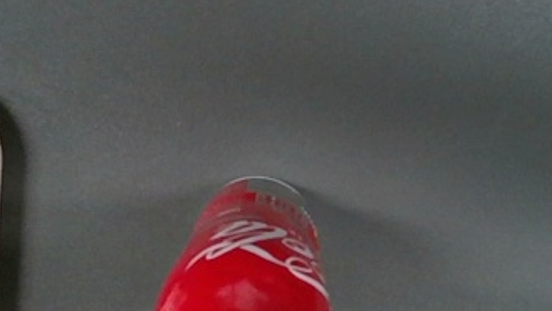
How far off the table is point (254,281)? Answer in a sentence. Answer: Relative to the table, the height of point (254,281) is 129 mm.
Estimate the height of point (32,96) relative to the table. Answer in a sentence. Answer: Point (32,96) is 0 mm above the table.
